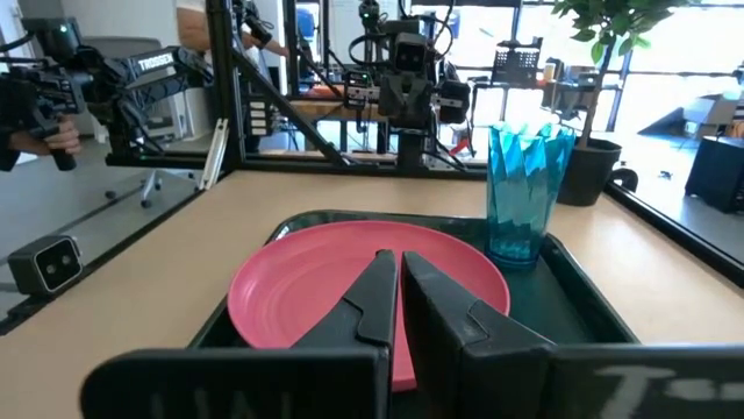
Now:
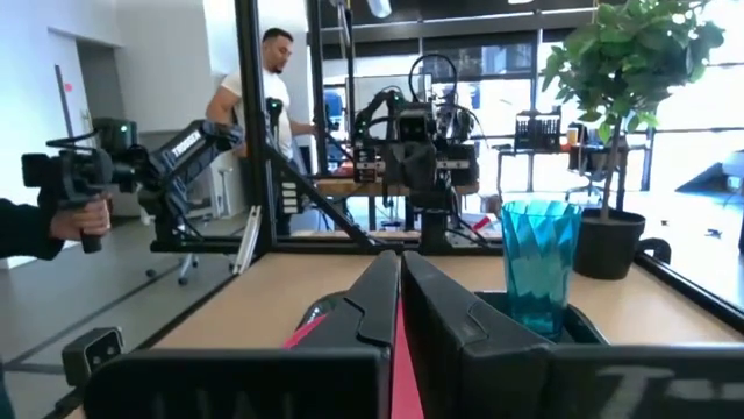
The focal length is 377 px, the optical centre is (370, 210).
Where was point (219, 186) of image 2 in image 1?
[180, 105]
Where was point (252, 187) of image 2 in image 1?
[219, 101]
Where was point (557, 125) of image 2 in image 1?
[535, 58]
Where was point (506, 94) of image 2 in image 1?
[486, 23]
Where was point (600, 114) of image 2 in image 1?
[594, 33]
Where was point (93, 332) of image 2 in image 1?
[43, 240]
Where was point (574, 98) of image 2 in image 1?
[570, 14]
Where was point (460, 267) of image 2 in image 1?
[437, 190]
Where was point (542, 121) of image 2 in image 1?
[521, 54]
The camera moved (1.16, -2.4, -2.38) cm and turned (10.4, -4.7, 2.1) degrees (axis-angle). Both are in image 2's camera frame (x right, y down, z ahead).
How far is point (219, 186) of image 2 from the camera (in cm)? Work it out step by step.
Same point in image 1: (180, 105)
Lens distortion: small
Without the rotation = (180, 105) rotated by (-10.4, 4.7, -2.1) degrees = (220, 184)
Shift in y = 184 - 186 = -2 px, too small to triangulate
Estimated depth ≈ 386.9 cm
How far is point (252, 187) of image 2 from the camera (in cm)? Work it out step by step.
Same point in image 1: (219, 101)
Lens distortion: small
Without the rotation = (219, 101) rotated by (-10.4, 4.7, -2.1) degrees = (256, 179)
Shift in y = 179 - 187 = -8 px, too small to triangulate
Estimated depth ≈ 82.8 cm
